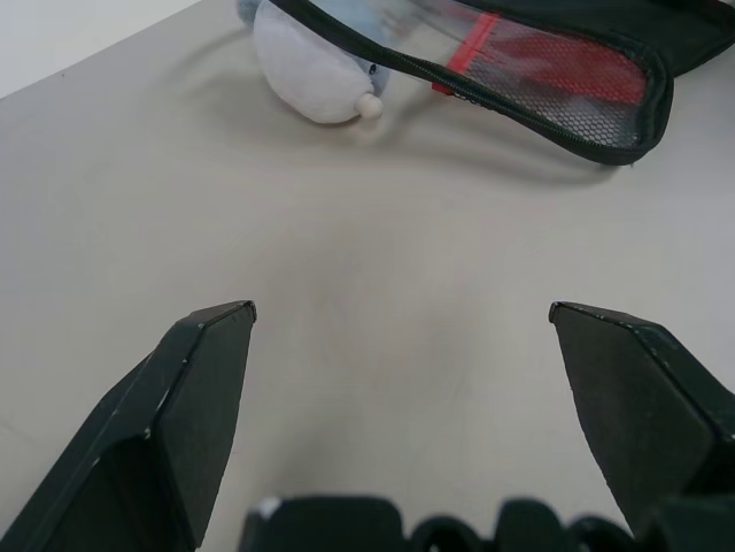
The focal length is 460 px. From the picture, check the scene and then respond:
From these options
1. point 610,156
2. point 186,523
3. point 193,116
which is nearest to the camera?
point 186,523

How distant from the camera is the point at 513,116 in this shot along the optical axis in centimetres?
20.4

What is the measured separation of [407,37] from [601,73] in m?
0.127

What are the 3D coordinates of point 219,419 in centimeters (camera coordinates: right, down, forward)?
(-2.6, 2.5, 7.8)

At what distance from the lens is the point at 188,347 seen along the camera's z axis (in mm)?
71

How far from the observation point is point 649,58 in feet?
0.792

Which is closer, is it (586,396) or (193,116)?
(586,396)

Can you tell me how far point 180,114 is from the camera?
29.7cm

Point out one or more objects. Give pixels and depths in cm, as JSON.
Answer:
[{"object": "plush toy", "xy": [316, 81], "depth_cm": 22.8}]

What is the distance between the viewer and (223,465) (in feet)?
0.264

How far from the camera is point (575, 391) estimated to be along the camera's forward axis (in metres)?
0.094

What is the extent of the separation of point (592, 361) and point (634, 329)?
0.014 meters

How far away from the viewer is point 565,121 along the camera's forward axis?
0.225m

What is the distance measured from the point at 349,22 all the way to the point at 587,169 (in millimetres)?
141

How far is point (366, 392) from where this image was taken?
0.524ft

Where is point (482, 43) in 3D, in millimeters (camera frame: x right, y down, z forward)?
(69, -141, 270)

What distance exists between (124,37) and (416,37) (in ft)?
0.811

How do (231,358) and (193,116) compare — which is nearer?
(231,358)
